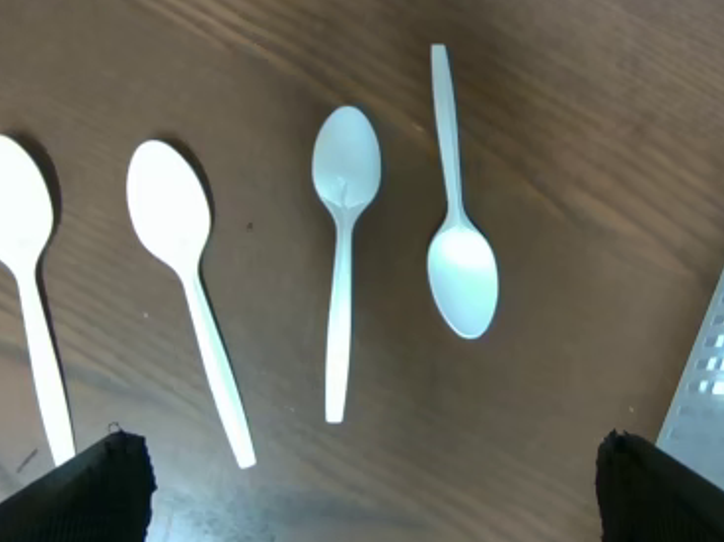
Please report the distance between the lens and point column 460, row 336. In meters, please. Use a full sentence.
The camera sees point column 460, row 336 at a depth of 0.345 m.
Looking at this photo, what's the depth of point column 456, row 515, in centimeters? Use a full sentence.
From the viewpoint of this photo, point column 456, row 515 is 33.4 cm away.
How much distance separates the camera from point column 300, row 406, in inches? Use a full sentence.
The distance from the camera to point column 300, row 406 is 13.0 in.
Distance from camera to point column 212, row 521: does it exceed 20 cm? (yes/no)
yes
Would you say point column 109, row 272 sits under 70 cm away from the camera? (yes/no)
yes
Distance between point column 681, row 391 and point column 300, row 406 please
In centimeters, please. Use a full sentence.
In the real scene, point column 681, row 391 and point column 300, row 406 are separated by 20.8 cm, point to point.
